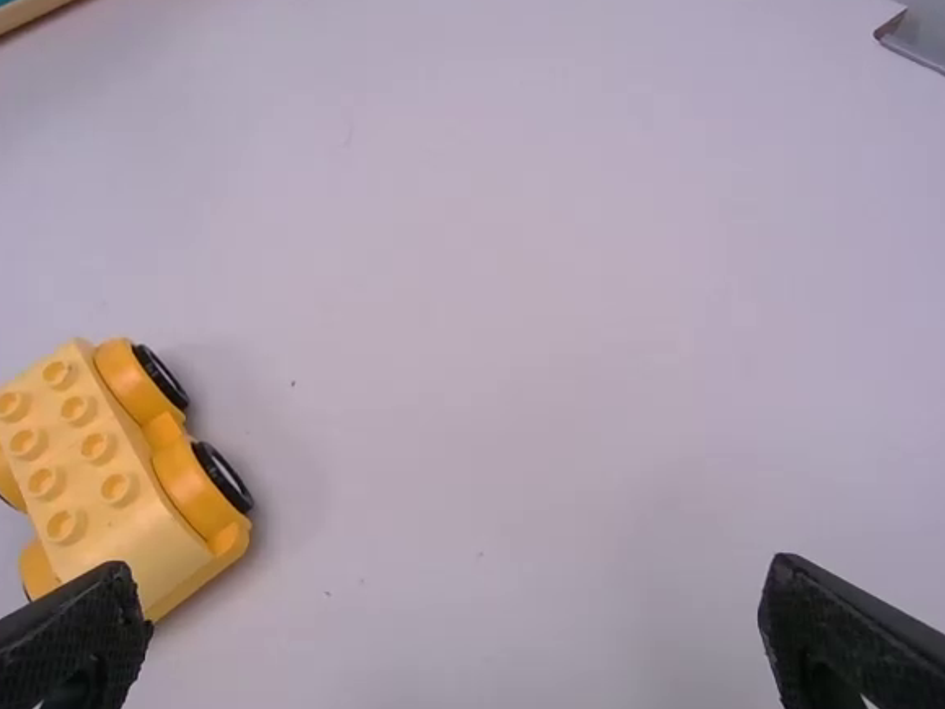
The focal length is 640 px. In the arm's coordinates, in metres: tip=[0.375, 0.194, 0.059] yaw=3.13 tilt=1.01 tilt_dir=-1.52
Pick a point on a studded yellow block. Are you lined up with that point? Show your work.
Studded yellow block: at (83, 447)
Going straight down, the gripper lands at: (490, 669)
Offset right in the picture ~ -0.112 m
Offset up in the picture ~ 0.055 m
Picture right, in the arm's axes = (cos(yaw), sin(yaw)) = (cos(3.13), sin(3.13)) = (-1.000, 0.012)
Picture up, in the arm's axes = (-sin(yaw), cos(yaw)) = (-0.012, -1.000)
Move = offset right * picture right + offset up * picture up = -0.112 * (-1.000, 0.012) + 0.055 * (-0.012, -1.000) = (0.111, -0.056) m
Target = tip + move = (0.375, 0.194) + (0.111, -0.056) = (0.486, 0.138) m
Distance to move = sqrt(0.111**2 + (-0.056)**2) = 0.124 m
Lined up (within 0.02 m)? 0.124 >= 0.02, so no
